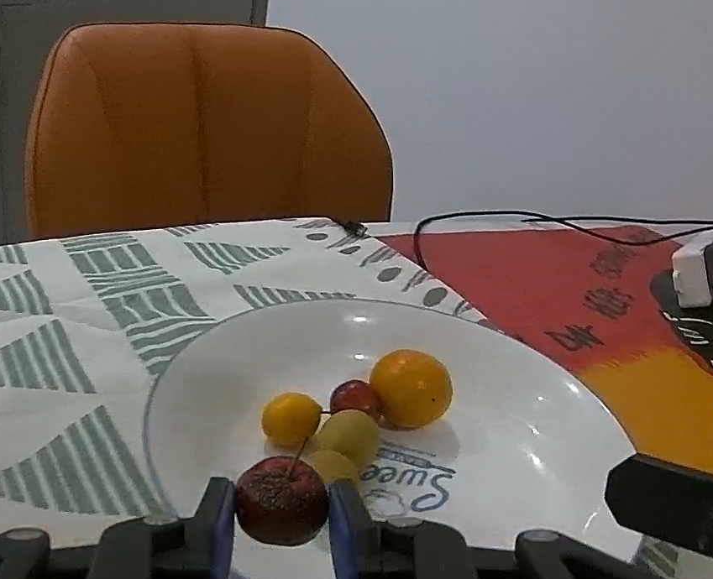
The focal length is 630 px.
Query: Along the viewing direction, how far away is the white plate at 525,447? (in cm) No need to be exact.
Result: around 28 cm
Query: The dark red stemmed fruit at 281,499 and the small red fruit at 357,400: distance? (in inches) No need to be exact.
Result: around 6 in
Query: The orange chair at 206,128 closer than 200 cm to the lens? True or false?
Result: true
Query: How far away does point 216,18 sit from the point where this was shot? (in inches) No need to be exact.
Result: around 61 in
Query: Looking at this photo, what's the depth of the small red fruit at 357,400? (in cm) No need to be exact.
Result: around 27 cm
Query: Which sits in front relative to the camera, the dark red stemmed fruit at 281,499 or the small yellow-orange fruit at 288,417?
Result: the dark red stemmed fruit
